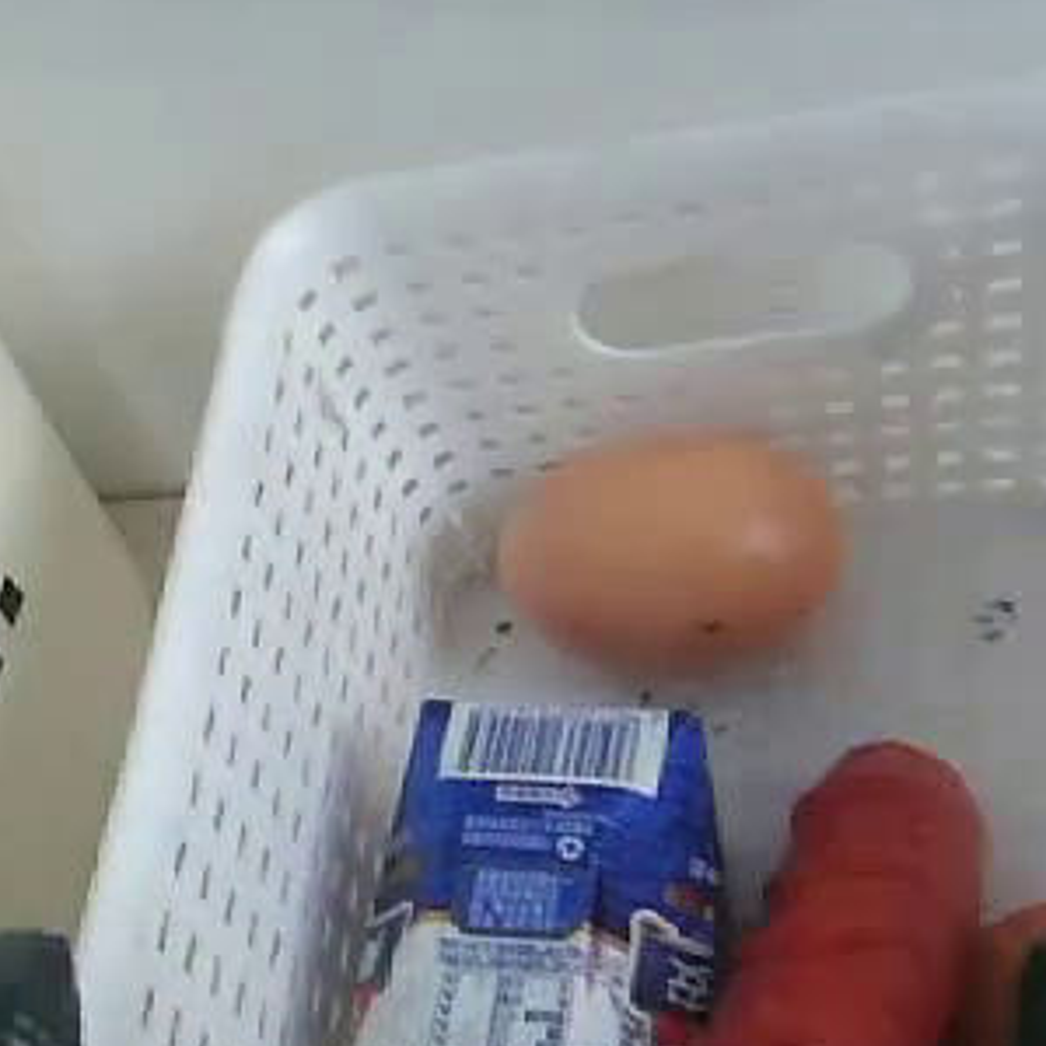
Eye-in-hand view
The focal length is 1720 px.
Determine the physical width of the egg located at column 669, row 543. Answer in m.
It measures about 0.039 m.
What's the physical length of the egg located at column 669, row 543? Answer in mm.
Probably 59 mm.
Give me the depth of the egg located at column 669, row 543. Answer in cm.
It's roughly 27.9 cm from the lens.
